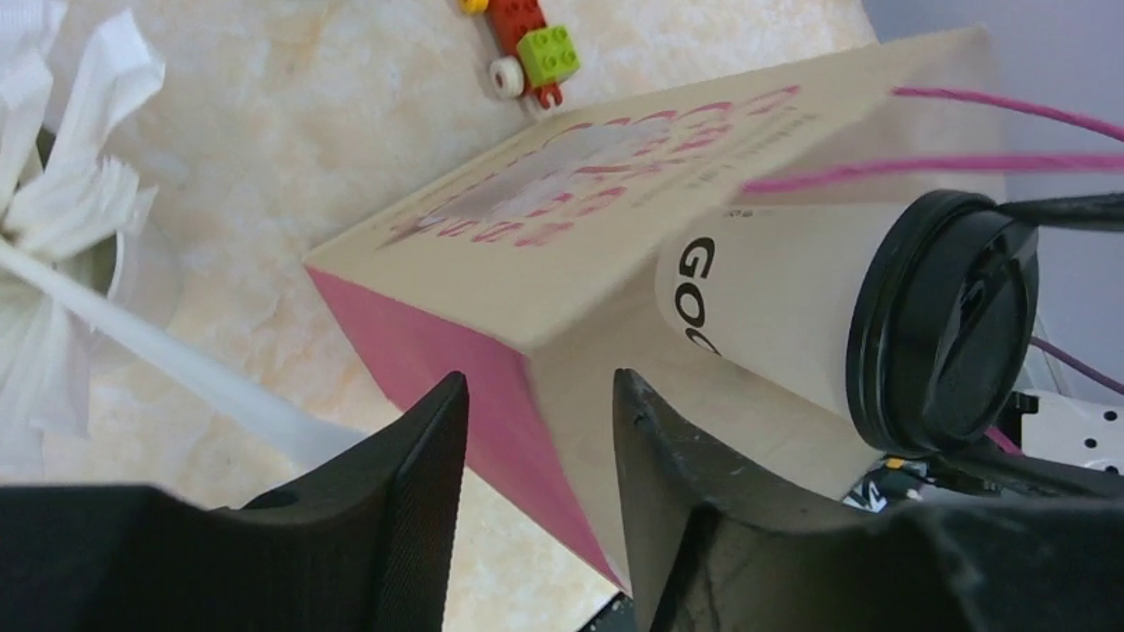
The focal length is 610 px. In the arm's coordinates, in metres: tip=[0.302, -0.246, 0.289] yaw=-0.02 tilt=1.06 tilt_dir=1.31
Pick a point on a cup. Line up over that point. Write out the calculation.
Cup: pixel (778, 306)
Spot straight below the gripper: (376, 387)
Offset right in the picture ≈ 0.094 m
Offset up in the picture ≈ 0.027 m
Picture right, in the arm's axes = (cos(yaw), sin(yaw)) = (cos(-0.02), sin(-0.02)) = (1.000, -0.020)
Picture up, in the arm's axes = (-sin(yaw), cos(yaw)) = (0.020, 1.000)
Move = offset right · picture right + offset up · picture up = 0.094 · (1.000, -0.020) + 0.027 · (0.020, 1.000) = (0.095, 0.025) m
Goal = tip + move = (0.302, -0.246) + (0.095, 0.025) = (0.397, -0.221) m
Distance to move = √(0.095² + 0.025²) = 0.098 m
Lined up to begin with (within 0.02 m)? 0.098 ≥ 0.02, so no
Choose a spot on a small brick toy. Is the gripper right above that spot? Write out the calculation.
Small brick toy: pixel (517, 32)
Spot straight below the gripper: (376, 387)
Offset right in the picture ≈ 0.082 m
Offset up in the picture ≈ 0.248 m
Picture right, in the arm's axes = (cos(yaw), sin(yaw)) = (cos(-0.02), sin(-0.02)) = (1.000, -0.020)
Picture up, in the arm's axes = (-sin(yaw), cos(yaw)) = (0.020, 1.000)
Move = offset right · picture right + offset up · picture up = 0.082 · (1.000, -0.020) + 0.248 · (0.020, 1.000) = (0.087, 0.246) m
Goal = tip + move = (0.302, -0.246) + (0.087, 0.246) = (0.389, 0.000) m
Distance to move = √(0.087² + 0.246²) = 0.261 m
Lined up (within 0.02 m)? 0.261 ≥ 0.02, so no
